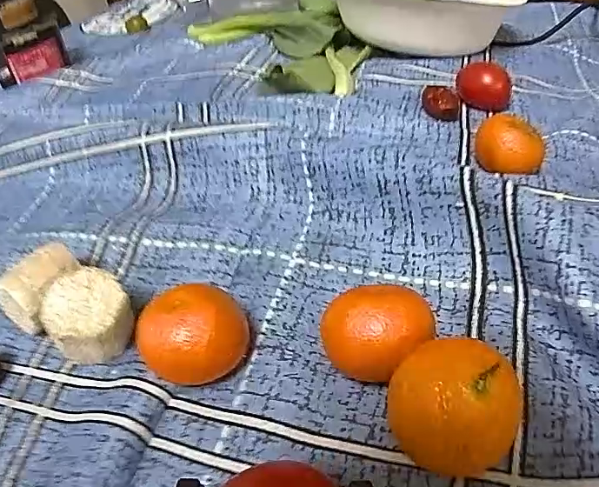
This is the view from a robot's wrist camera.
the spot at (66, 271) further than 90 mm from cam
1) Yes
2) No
1) Yes
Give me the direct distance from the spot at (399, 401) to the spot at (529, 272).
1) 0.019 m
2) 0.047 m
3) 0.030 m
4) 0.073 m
4) 0.073 m
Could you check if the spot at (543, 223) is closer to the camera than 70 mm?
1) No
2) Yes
1) No
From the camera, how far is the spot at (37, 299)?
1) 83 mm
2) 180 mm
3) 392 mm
2) 180 mm
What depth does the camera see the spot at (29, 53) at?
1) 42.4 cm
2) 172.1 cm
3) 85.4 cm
1) 42.4 cm
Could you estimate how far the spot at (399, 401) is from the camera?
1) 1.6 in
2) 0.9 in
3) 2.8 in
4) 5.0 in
4) 5.0 in
